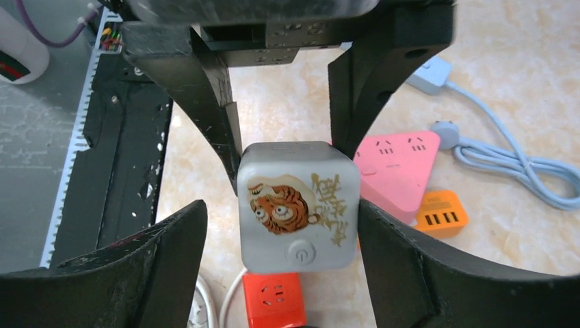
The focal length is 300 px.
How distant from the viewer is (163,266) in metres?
0.094

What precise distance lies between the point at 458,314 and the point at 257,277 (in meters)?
0.269

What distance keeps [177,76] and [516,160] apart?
0.438 meters

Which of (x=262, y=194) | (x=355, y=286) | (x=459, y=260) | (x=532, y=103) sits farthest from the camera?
(x=532, y=103)

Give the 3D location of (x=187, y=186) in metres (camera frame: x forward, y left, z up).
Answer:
(0.394, 0.137, -0.027)

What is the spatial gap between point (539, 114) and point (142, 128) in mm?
571

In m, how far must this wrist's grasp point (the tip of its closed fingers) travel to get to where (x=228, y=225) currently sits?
0.250

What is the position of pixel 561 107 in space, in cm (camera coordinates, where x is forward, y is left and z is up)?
(42.9, -39.9, 8.6)

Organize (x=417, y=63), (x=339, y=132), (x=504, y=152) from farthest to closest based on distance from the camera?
(x=504, y=152) > (x=339, y=132) > (x=417, y=63)

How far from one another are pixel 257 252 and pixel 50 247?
0.369 meters

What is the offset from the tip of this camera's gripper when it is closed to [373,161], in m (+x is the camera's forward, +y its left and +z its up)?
(0.211, -0.105, 0.026)

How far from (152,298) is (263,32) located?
4.55 inches

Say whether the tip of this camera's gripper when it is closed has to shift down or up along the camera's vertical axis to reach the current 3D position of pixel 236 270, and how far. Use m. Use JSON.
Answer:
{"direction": "down", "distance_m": 0.110}

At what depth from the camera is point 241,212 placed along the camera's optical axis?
133mm

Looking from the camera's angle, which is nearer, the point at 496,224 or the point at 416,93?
the point at 496,224

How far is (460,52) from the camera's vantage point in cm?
45.3

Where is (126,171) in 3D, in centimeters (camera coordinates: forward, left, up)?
(39.7, 22.0, -0.7)

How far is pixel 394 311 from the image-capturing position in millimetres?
97

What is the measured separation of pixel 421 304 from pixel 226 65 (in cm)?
15.0

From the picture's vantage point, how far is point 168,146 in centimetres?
40.9

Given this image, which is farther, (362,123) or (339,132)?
(339,132)

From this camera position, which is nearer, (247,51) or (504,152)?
(247,51)

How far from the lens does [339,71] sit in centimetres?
15.8

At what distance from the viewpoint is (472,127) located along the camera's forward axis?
419mm

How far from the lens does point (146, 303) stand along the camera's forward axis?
8.4cm

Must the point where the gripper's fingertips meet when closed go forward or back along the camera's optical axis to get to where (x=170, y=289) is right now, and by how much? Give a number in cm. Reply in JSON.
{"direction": "back", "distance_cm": 4.8}

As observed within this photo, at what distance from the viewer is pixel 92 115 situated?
41.3 centimetres
